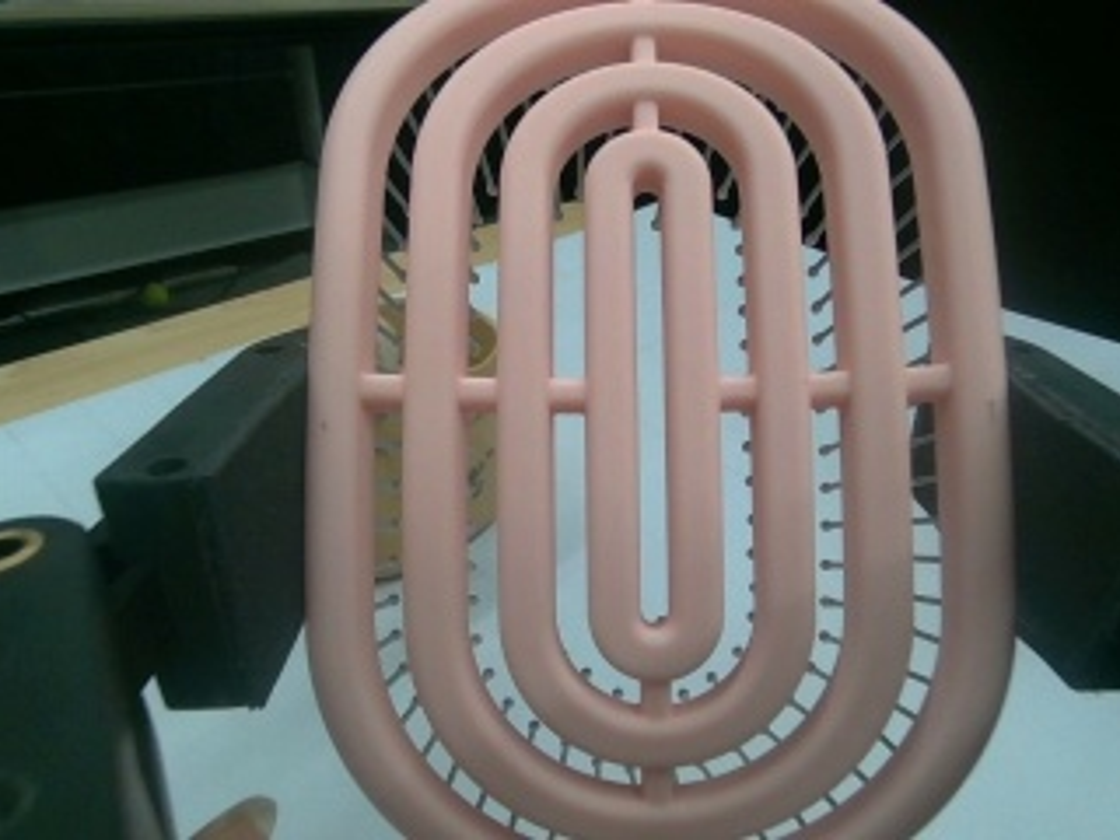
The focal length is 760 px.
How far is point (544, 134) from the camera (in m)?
0.080
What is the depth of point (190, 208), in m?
1.605
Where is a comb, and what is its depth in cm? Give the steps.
Pixel: (656, 708)
Endpoints: (313, 418), (1006, 418)
Size in the image = 1006 - 313 = 693 px
Actual size ≈ 6.7 cm
Depth = focal length · actual size / size in the image = 760 · 6.7 / 693 = 7.3 cm
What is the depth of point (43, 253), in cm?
144.1
